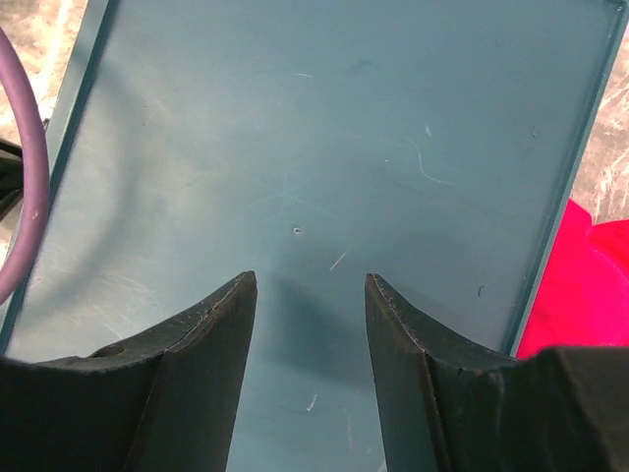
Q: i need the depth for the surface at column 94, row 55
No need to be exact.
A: 6 inches
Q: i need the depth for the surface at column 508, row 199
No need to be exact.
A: 7 inches
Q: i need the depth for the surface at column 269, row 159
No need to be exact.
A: 7 inches
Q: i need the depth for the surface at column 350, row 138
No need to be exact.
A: 7 inches
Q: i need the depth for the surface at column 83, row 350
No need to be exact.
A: 7 inches
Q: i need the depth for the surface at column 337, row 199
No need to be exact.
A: 7 inches
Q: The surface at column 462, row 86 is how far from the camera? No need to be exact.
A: 7 inches
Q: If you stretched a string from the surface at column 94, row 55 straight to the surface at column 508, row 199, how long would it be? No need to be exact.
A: 8 inches
